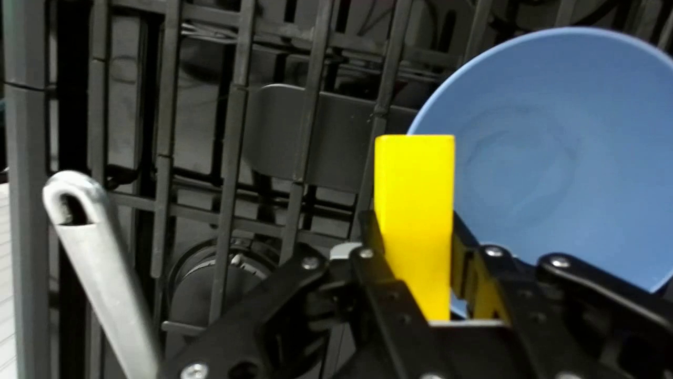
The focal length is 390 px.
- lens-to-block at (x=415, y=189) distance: 158 mm
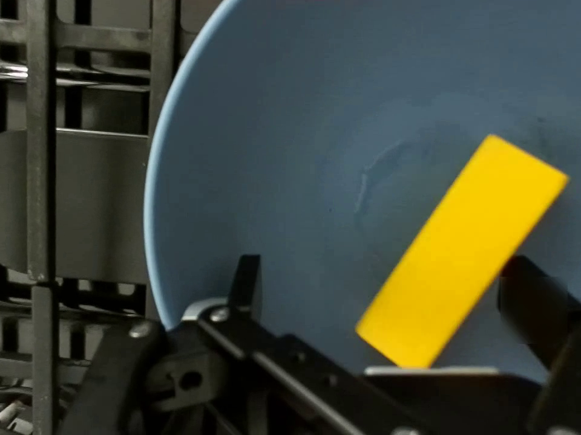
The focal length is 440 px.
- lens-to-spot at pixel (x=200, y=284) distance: 153 mm
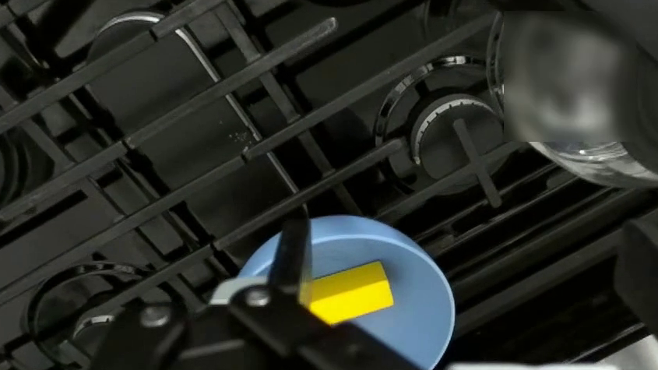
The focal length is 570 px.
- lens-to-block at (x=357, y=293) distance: 441 mm
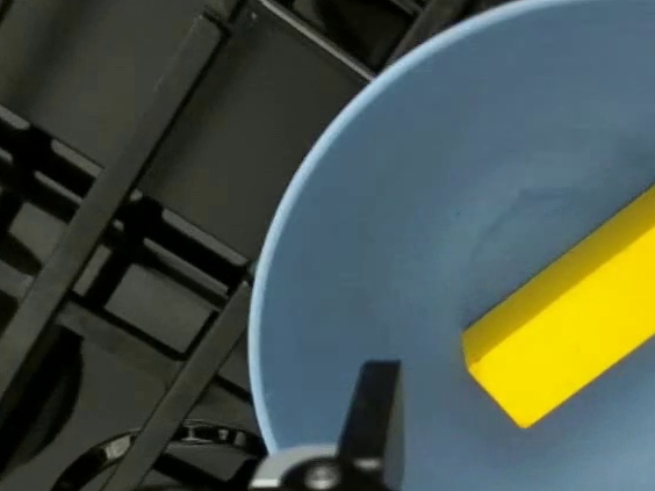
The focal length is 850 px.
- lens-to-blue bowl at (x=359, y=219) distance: 219 mm
